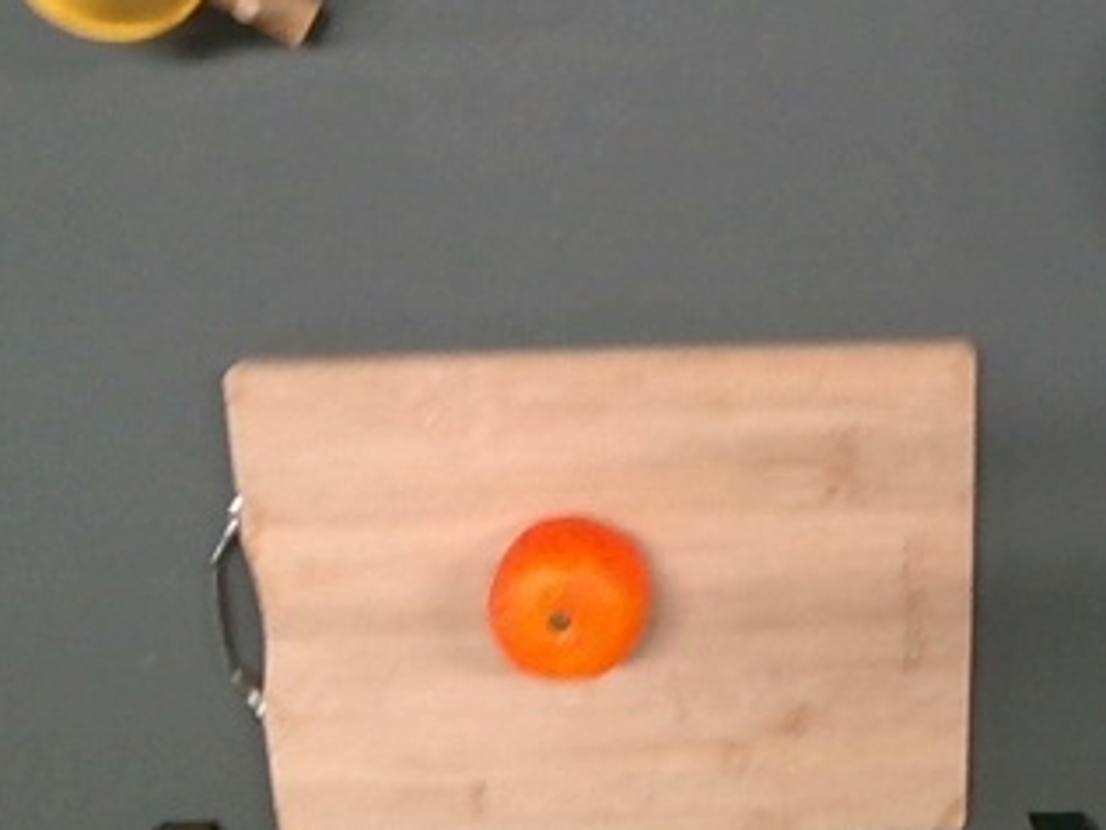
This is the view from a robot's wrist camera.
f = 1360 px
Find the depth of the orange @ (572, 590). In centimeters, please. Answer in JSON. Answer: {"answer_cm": 56.7}
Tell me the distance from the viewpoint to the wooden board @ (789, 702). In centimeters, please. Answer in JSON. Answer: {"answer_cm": 63.5}
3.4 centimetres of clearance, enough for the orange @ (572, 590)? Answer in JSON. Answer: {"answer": false}
